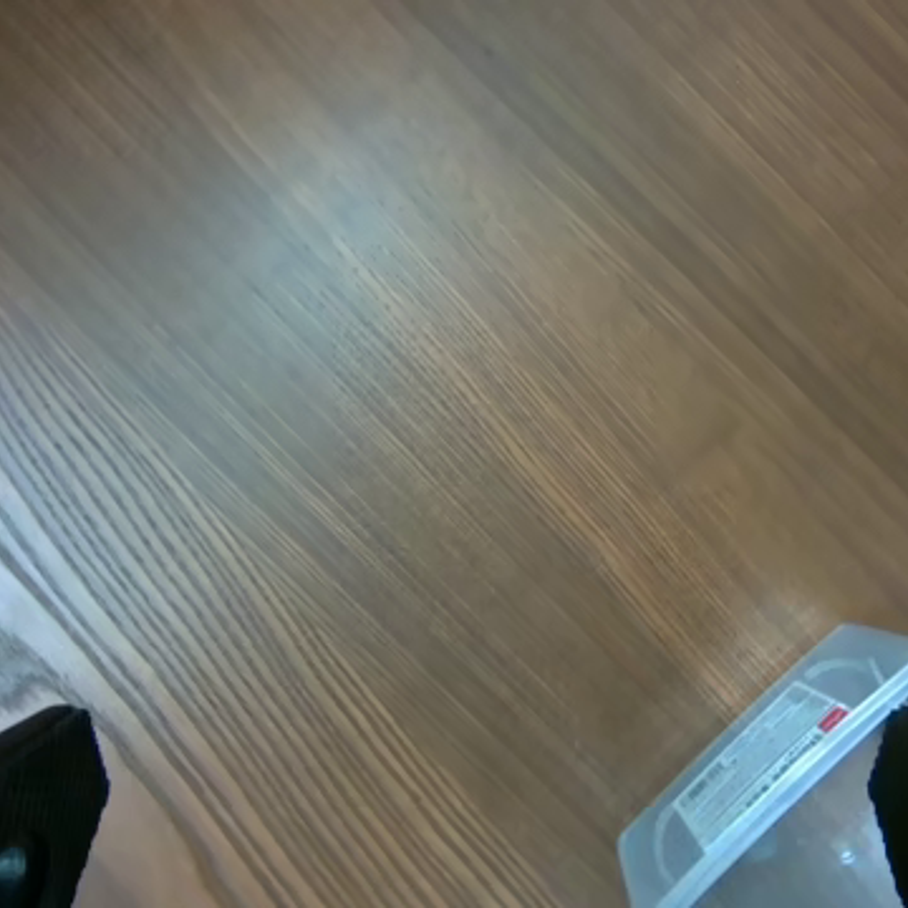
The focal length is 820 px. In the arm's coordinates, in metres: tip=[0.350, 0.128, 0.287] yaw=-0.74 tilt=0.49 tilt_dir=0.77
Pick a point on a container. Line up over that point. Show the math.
Container: at (755, 831)
Spot straight below the gripper: (474, 544)
Offset right in the image ≈ 0.104 m
Offset up in the image ≈ -0.096 m
Image right, in the arm's axes = (cos(yaw), sin(yaw)) = (cos(-0.74), sin(-0.74)) = (0.738, -0.674)
Image up, in the arm's axes = (-sin(yaw), cos(yaw)) = (0.674, 0.738)
Move = offset right × image right + offset up × image up = 0.104 × (0.738, -0.674) + (-0.096) × (0.674, 0.738) = (0.012, -0.141) m
Goal = tip + move = (0.350, 0.128) + (0.012, -0.141) = (0.362, -0.013) m
Distance to move = √(0.012² + (-0.141)²) = 0.142 m
Lined up already (within 0.02 m)? 0.142 ≥ 0.02, so no
